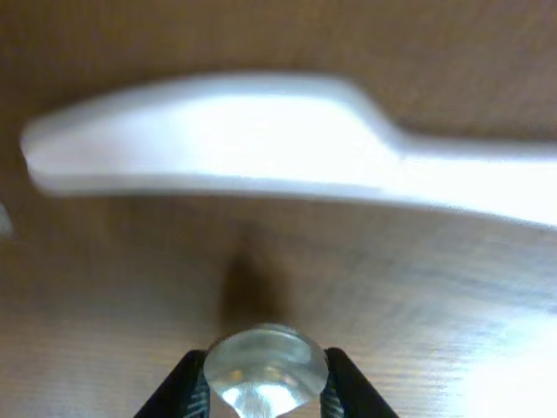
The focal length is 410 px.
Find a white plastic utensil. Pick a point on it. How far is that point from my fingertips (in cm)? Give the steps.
Where the fingertips would meet: at (265, 370), depth ≈ 9.5 cm
White plastic utensil: at (258, 133), depth ≈ 10.1 cm
Ahead = object depth − fingertip depth = 10.1 − 9.5 = 0.6 cm
Right of the fingertips ≈ -0.2 cm
Down from the fingertips ≈ -5.7 cm
Distance = √(ahead² + right² + down²) = √(0.6² + (-0.2)² + (-5.7)²) = 5.7 cm
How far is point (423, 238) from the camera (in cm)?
11.0
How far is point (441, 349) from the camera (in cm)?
11.9
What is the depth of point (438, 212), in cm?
10.9
